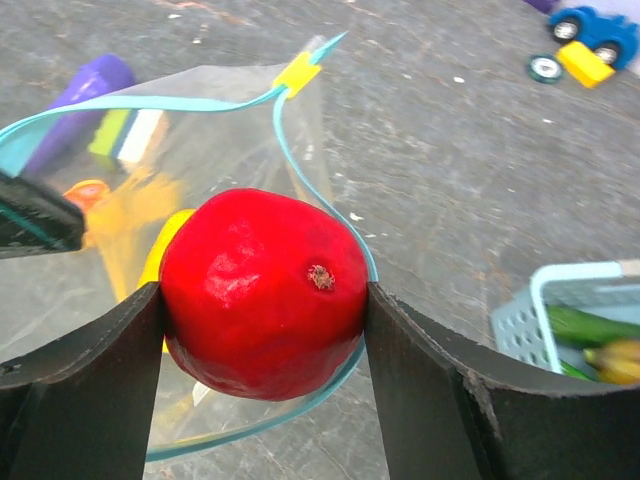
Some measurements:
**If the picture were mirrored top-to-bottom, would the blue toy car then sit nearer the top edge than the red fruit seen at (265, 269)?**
no

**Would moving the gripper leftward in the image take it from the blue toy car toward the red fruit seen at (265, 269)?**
yes

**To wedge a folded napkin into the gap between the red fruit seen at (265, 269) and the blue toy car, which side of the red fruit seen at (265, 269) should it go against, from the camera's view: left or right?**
right

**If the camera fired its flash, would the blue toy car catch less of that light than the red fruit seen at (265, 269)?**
yes

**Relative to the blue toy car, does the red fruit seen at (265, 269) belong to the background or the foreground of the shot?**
the foreground

